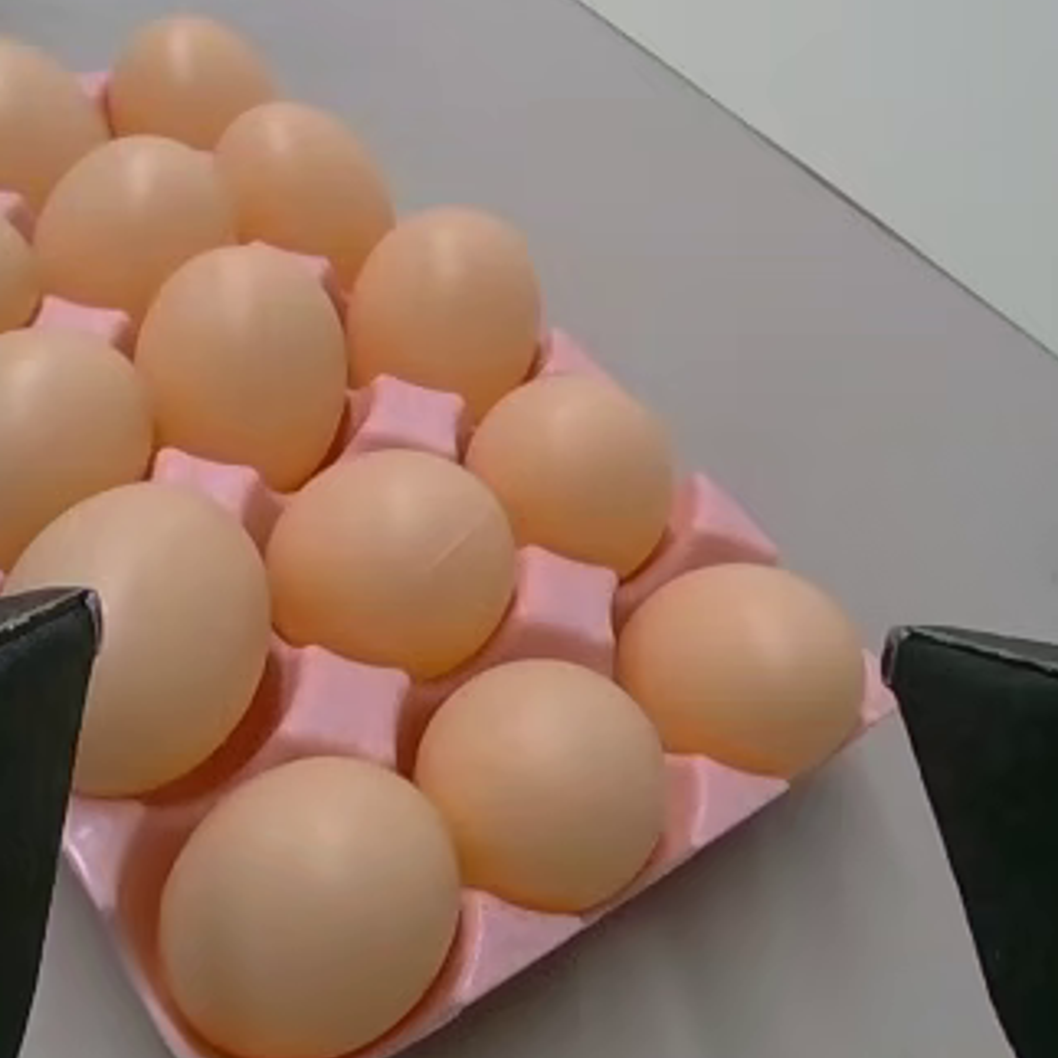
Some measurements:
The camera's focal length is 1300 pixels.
The breadth of the eggs is about 3.9 centimeters.
The camera sees the eggs at a depth of 23.3 centimeters.
